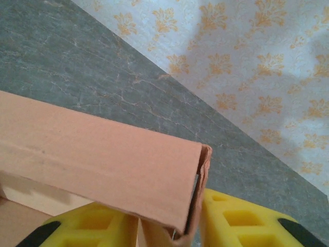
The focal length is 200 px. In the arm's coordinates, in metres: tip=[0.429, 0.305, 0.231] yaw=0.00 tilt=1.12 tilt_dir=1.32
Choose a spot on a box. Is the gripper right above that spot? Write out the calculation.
Box: at (103, 154)
Where the gripper would land: (167, 197)
Error right in the image ≈ -0.035 m
Error up in the image ≈ 0.004 m
Image right, in the arm's axes = (cos(yaw), sin(yaw)) = (cos(0.00), sin(0.00)) = (1.000, 0.000)
Image up, in the arm's axes = (-sin(yaw), cos(yaw)) = (0.000, 1.000)
Move = error right × image right + error up × image up = -0.035 × (1.000, 0.000) + 0.004 × (0.000, 1.000) = (-0.035, 0.004) m
New position = tip + move = (0.429, 0.305) + (-0.035, 0.004) = (0.394, 0.309) m
Length of the move = √((-0.035)² + 0.004²) = 0.035 m
Lined up (within 0.02 m)? 0.035 ≥ 0.02, so no
